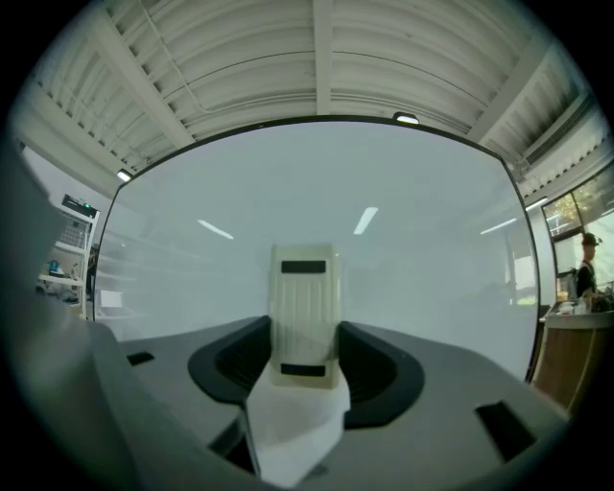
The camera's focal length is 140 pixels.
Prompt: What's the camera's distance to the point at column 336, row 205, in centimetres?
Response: 16.8 cm

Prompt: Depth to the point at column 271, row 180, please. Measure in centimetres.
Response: 19.1 cm

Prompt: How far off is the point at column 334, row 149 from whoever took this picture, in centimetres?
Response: 19.5 cm

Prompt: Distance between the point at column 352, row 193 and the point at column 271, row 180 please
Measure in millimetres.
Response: 110 mm

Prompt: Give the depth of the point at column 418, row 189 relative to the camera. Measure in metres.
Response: 0.162 m

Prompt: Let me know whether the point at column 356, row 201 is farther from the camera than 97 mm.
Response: yes

